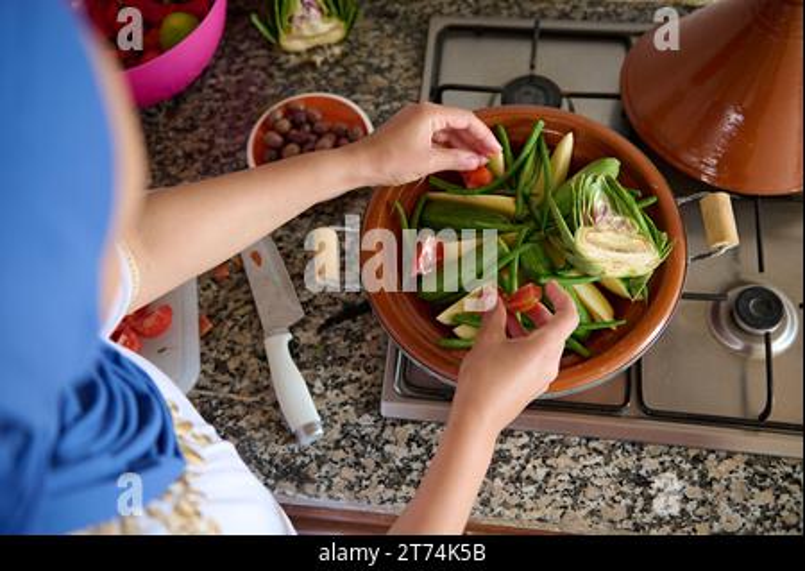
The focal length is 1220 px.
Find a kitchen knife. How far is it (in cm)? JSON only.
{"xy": [279, 335], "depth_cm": 109.2}
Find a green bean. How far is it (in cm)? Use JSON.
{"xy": [498, 181], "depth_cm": 106.2}
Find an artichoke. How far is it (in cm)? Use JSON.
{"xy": [605, 230], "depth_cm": 99.1}
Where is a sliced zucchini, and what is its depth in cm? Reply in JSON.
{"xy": [478, 201], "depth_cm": 104.9}
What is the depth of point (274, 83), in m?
1.247
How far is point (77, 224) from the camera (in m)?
0.668
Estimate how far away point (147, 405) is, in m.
0.863
